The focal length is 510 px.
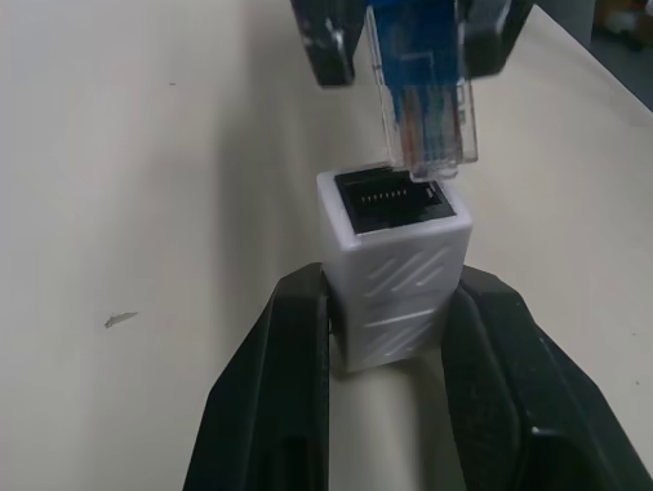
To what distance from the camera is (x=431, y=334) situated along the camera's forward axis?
90mm

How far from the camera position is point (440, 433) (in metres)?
0.093

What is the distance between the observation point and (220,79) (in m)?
0.184

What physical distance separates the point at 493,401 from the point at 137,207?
0.104 m

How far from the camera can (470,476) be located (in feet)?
0.242

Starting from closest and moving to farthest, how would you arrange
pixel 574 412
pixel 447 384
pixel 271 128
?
pixel 574 412 → pixel 447 384 → pixel 271 128

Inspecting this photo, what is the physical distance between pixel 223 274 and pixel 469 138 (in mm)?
67

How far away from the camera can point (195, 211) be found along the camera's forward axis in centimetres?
13.4

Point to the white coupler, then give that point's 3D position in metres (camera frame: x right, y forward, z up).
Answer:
(392, 264), at (0.010, 0.078, -0.003)

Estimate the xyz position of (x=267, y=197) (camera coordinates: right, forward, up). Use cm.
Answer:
(-1.6, 13.8, 1.3)

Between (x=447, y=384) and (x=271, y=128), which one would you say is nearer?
(x=447, y=384)

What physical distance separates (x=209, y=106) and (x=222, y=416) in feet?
0.427

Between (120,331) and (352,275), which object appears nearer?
(352,275)

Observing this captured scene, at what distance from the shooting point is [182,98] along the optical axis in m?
0.175

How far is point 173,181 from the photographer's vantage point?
143mm

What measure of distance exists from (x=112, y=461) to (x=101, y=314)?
33 mm

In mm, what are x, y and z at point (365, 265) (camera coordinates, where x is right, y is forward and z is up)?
(6, 77, -3)

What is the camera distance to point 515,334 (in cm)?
7.0
